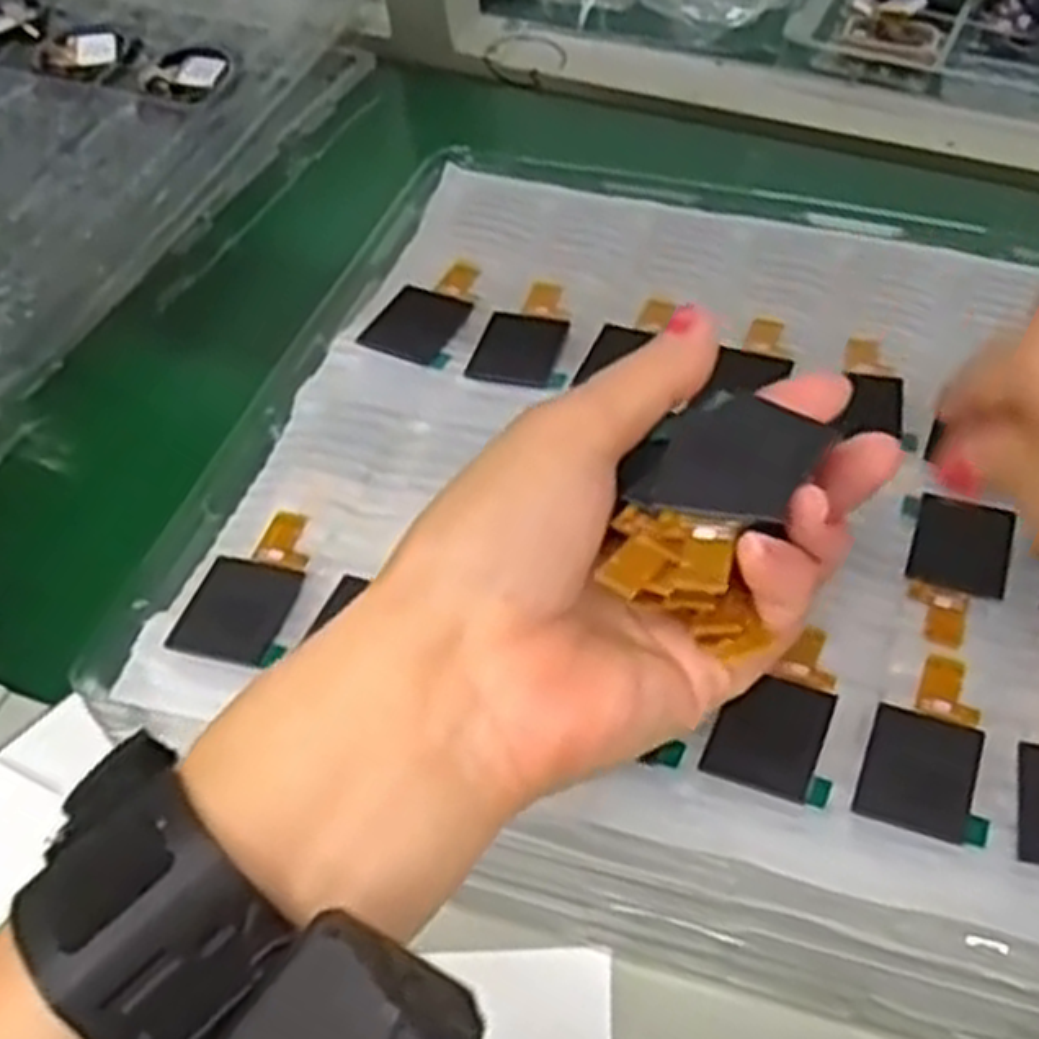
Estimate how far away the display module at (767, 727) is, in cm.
31.8
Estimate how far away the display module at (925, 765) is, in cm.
31.1
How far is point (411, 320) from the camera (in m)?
0.418
